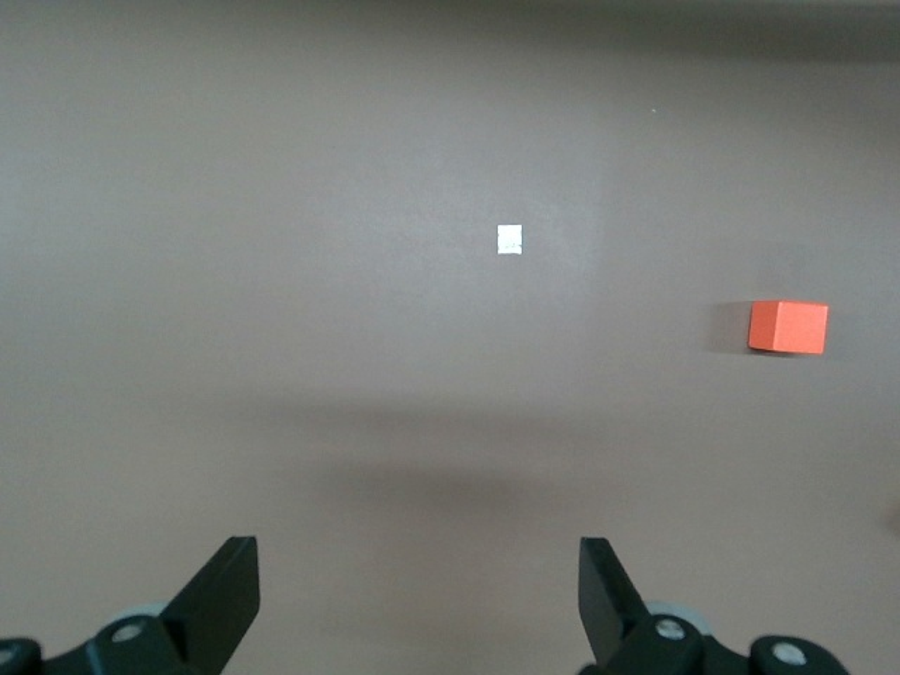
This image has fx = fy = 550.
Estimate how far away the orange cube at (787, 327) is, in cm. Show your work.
True size ≈ 5.2 cm
Edge pixels: (785, 352), (790, 299)
Size in pixels = sqrt((790 - 785)^2 + (352 - 299)^2) = 53 px
Depth = focal length * true size / size in pixels = 550 * 5.2 / 53 = 54.0 cm
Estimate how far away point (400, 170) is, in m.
0.560
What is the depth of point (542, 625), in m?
0.596
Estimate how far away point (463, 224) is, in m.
0.564
